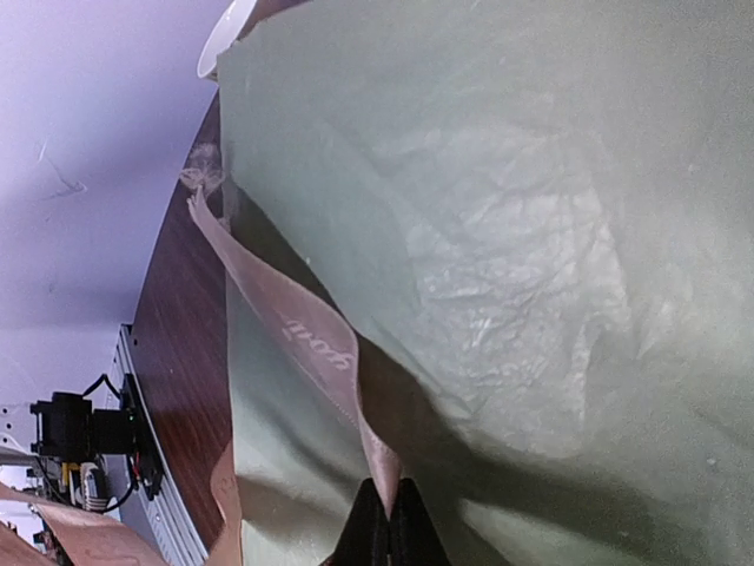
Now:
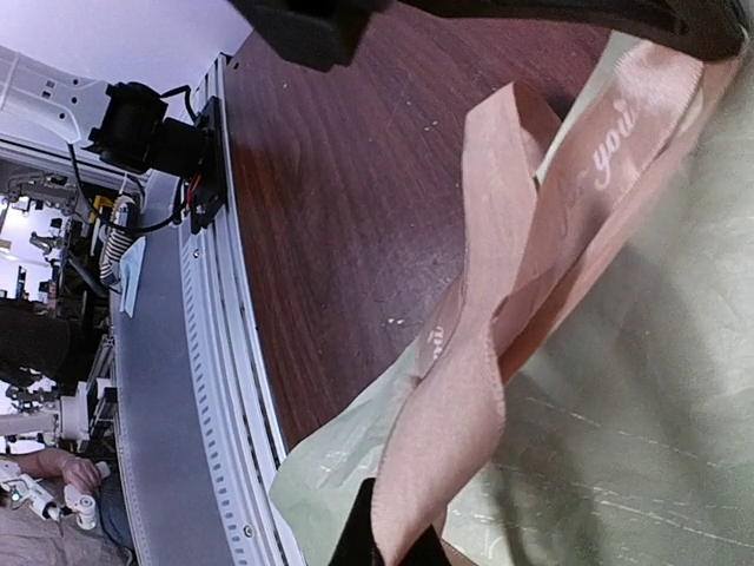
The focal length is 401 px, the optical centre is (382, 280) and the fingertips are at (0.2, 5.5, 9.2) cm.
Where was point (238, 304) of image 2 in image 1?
[200, 556]
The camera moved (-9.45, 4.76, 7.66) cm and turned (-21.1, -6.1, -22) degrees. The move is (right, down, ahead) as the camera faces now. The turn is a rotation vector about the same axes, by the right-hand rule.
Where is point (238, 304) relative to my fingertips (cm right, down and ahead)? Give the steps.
Same point in image 1: (200, 556)
Lens distortion: too large to triangulate
Depth ~ 32.2 cm
Right of the camera ~ -12.1 cm
Down from the camera ~ 2.0 cm
Offset = (right, down, depth) - fingertips = (-12.1, 2.0, 32.2) - (0.2, 5.5, 9.2) = (-12.3, -3.5, 23.0) cm
Between the fingers? no
